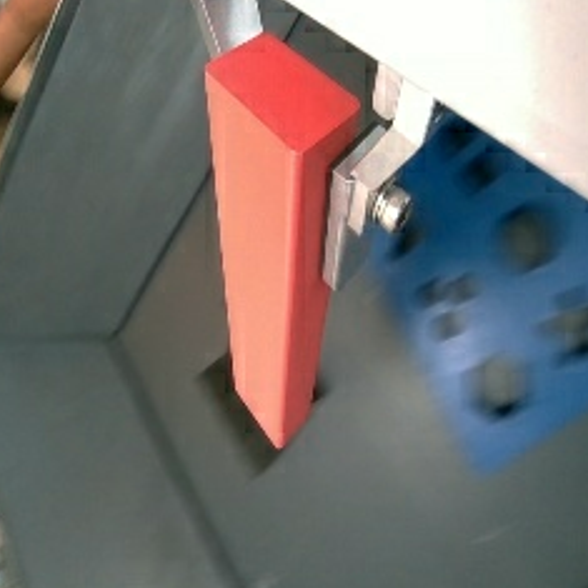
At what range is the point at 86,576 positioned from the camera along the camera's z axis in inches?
18.53

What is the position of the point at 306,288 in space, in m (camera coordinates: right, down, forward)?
(0.004, -0.001, 0.139)

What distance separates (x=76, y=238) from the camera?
536 mm

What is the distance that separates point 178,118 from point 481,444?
0.437 meters

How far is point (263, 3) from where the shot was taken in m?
0.465

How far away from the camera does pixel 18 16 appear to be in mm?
706

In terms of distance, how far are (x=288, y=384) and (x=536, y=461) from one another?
30.7cm

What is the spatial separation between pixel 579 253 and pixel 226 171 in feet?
1.018

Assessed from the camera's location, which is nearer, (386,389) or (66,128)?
(386,389)

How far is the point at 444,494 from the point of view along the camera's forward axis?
0.399 m

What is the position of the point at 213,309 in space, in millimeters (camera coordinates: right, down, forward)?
(-108, 15, 524)

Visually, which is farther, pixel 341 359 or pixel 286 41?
pixel 286 41

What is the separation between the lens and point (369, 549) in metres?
0.430

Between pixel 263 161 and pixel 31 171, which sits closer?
pixel 263 161

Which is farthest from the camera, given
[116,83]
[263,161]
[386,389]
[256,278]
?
[116,83]

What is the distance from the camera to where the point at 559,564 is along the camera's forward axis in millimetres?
357

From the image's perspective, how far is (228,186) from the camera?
0.425 feet

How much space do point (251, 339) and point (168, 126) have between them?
1.298ft

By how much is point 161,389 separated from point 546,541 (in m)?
0.473

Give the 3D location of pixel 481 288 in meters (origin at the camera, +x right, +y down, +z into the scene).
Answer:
(0.162, -0.003, 0.342)

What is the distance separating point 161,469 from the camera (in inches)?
21.09

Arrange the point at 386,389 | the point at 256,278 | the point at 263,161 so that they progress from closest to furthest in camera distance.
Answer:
the point at 263,161 → the point at 256,278 → the point at 386,389

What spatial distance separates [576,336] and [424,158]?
0.175 meters
